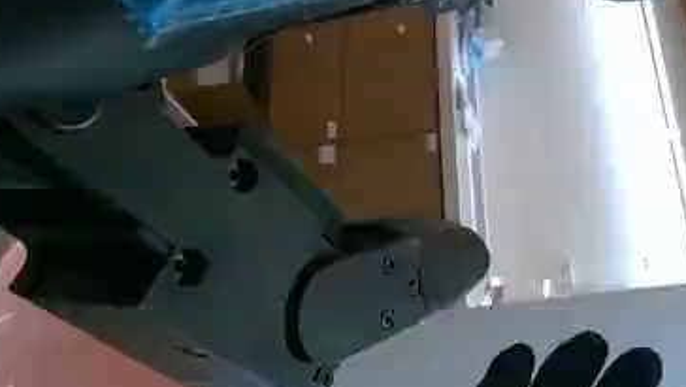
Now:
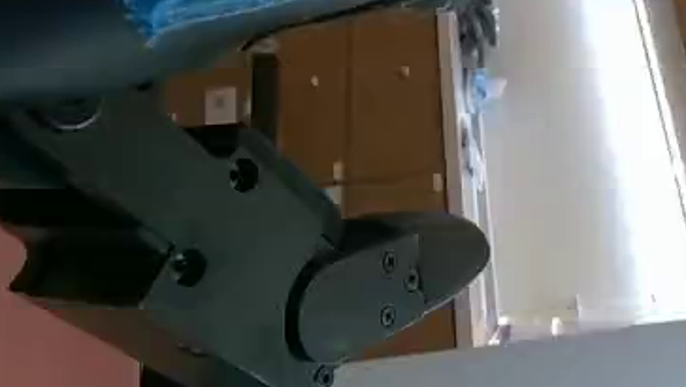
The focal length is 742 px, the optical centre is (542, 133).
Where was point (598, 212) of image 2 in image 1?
[592, 175]
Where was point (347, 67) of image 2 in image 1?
[342, 24]
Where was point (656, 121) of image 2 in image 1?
[653, 86]
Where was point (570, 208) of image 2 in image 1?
[564, 171]
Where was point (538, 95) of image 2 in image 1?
[534, 57]
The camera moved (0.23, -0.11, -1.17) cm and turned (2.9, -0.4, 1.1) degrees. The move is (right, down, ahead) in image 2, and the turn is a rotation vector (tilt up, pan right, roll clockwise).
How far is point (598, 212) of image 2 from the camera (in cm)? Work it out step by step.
In image 1: (592, 175)
Lens distortion: small
Corrected for the turn = (592, 175) rotated by (-2.9, 0.4, -1.1) degrees = (599, 212)
Parallax in x = 599 - 598 = 1 px, too small to triangulate
Depth by eye ≈ 223.3 cm
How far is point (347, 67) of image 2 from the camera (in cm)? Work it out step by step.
In image 1: (342, 24)
Lens distortion: small
Corrected for the turn = (342, 24) rotated by (-2.9, 0.4, -1.1) degrees = (347, 66)
Parallax in y = 66 - 67 = -1 px, too small to triangulate
Depth by eye ≈ 208.0 cm
